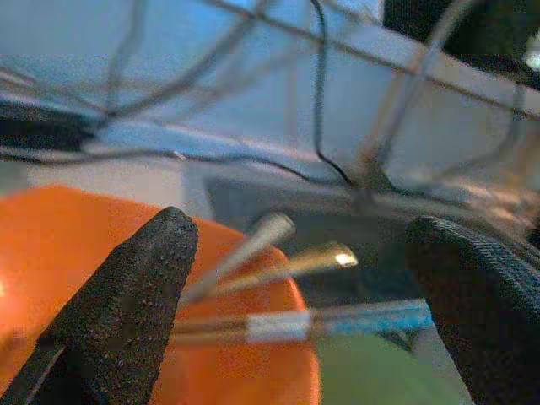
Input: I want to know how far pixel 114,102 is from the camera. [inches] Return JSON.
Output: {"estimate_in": 16.1}
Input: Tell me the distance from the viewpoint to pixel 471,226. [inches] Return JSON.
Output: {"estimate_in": 23.7}
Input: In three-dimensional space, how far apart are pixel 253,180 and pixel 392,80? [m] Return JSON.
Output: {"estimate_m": 0.251}
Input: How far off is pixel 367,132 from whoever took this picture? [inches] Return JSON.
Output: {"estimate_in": 21.0}
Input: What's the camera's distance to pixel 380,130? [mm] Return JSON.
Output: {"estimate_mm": 538}
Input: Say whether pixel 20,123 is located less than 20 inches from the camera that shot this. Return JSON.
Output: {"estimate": true}
